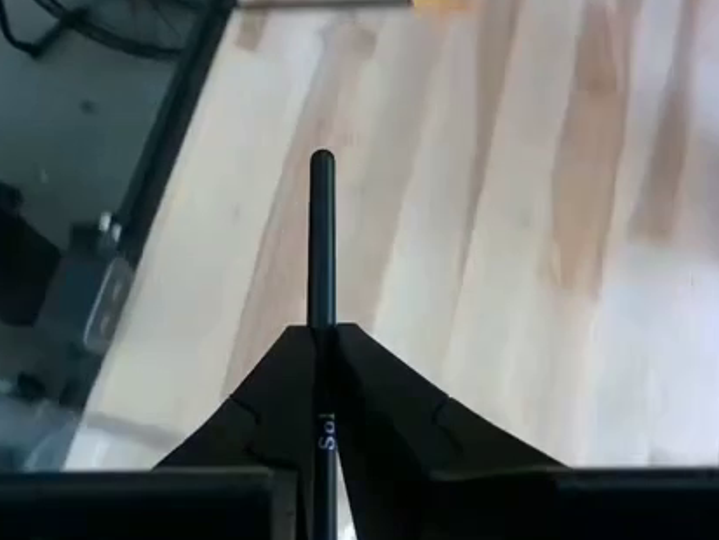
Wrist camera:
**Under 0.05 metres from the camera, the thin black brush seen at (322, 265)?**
no

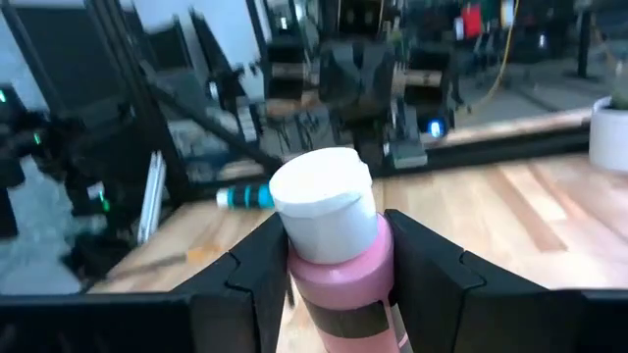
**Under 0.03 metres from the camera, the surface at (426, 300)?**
no

